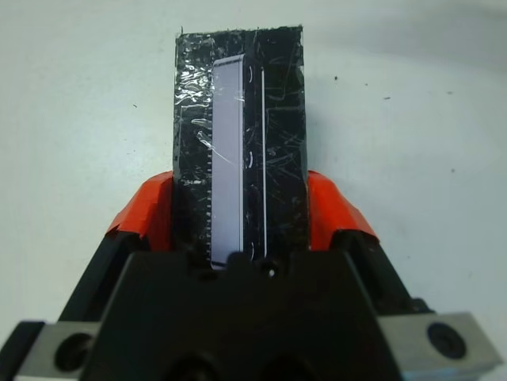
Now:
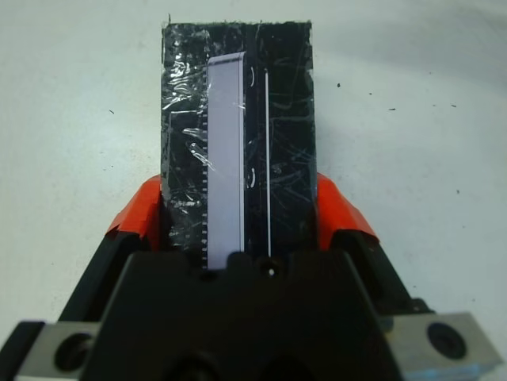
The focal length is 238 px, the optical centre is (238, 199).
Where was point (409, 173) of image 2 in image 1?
[403, 155]
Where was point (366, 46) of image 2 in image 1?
[363, 42]
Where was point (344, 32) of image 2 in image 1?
[343, 30]
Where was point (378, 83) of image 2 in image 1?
[374, 75]
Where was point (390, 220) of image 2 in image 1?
[382, 198]
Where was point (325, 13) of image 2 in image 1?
[325, 14]
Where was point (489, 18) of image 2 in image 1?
[489, 12]
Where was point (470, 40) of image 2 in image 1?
[469, 32]
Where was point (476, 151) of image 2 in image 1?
[472, 135]
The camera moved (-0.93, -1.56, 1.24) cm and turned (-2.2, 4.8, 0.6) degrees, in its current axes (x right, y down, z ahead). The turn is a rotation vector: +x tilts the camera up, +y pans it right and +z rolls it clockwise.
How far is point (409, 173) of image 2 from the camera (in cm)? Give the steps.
In image 1: (403, 155)
Lens distortion: small
Corrected for the turn = (403, 155) rotated by (2.2, -4.8, -0.6) degrees = (376, 146)
Shift in x = 376 − 409 = -33 px
Pixels from centre = 376 − 238 = 138 px
Depth = (focal length × move right − pixels from centre × move ahead) ÷ shift = (238 × (-0.93) − 138 × 1.24) ÷ (-33) = (-221.34 − 171.12) ÷ (-33) = -392.46 ÷ (-33) = 11.9 cm
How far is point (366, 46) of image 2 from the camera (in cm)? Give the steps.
In image 1: (363, 42)
Lens distortion: small
Corrected for the turn = (363, 42) rotated by (2.2, -4.8, -0.6) degrees = (340, 34)
Shift in x = 340 − 366 = -26 px
Pixels from centre = 340 − 238 = 102 px
Depth = (focal length × move right − pixels from centre × move ahead) ÷ shift = (238 × (-0.93) − 102 × 1.24) ÷ (-26) = (-221.34 − 126.48) ÷ (-26) = -347.82 ÷ (-26) = 13.4 cm
